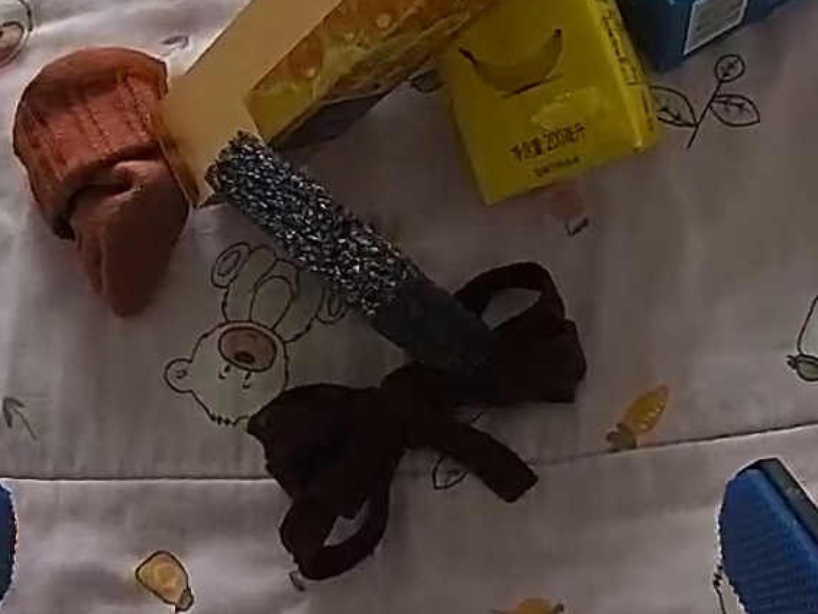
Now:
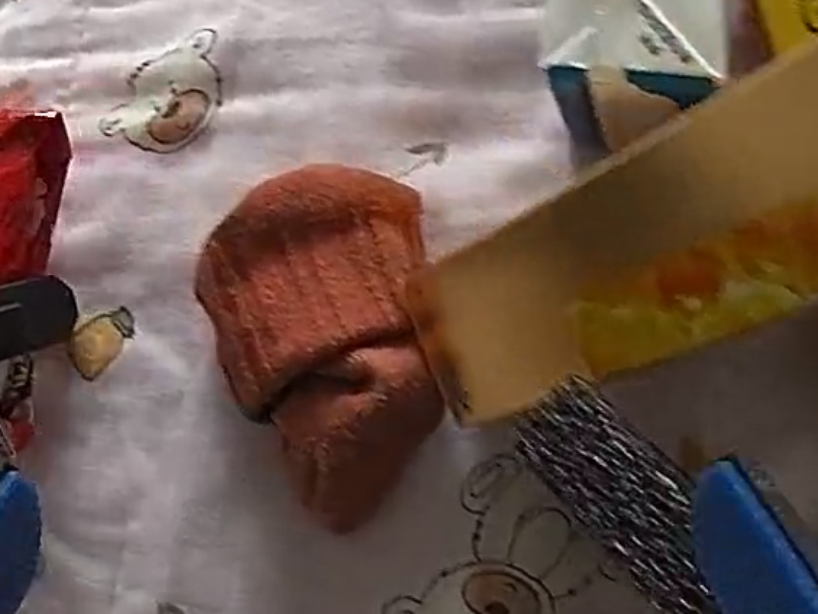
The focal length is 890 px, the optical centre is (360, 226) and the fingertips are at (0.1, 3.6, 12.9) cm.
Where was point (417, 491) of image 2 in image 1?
[179, 275]
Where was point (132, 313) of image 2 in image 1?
out of view
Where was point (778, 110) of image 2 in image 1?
out of view
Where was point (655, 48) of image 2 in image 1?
out of view
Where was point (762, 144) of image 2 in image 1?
out of view
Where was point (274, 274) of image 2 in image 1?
[63, 119]
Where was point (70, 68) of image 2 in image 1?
out of view
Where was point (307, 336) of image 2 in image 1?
[86, 154]
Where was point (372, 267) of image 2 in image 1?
[130, 109]
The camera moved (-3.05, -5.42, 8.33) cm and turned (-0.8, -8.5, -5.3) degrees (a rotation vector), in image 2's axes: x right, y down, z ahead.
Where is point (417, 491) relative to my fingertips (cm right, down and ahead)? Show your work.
Same point in image 1: (179, 275)
Lens distortion: small
Without the rotation = (179, 275) rotated by (0.8, 8.5, 5.3) degrees = (310, 251)
Parallax in y = 251 - 491 = -240 px
Pixels from centre = 251 - 226 = 25 px
Depth = (focal length * move down - pixels from centre * move ahead) / parallax = (890 * (-5.42) - 25 * 8.33) / (-240) = (-4823.8 - 208.25) / (-240) = -5032.05 / (-240) = 21.0 cm
Right of the camera ≈ 1.4 cm
Down from the camera ≈ 6.5 cm
From the fingertips = (right, down, depth) - fingertips = (1.4, 6.5, 21.0) - (0.1, 3.6, 12.9) = (1.3, 2.9, 8.1) cm
If I closed now, would that point be between the fingertips? no
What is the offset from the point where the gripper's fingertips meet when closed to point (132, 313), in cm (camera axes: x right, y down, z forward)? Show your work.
Same point in image 1: out of view, so can't triangulate
Estimated depth ≈ 24.2 cm
Right of the camera ≈ -6.4 cm
Down from the camera ≈ 2.4 cm
From the fingertips = (right, down, depth) - fingertips = (-6.4, 2.4, 24.2) - (0.1, 3.6, 12.9) = (-6.5, -1.2, 11.3) cm
If I closed now, would that point be between the fingertips? no
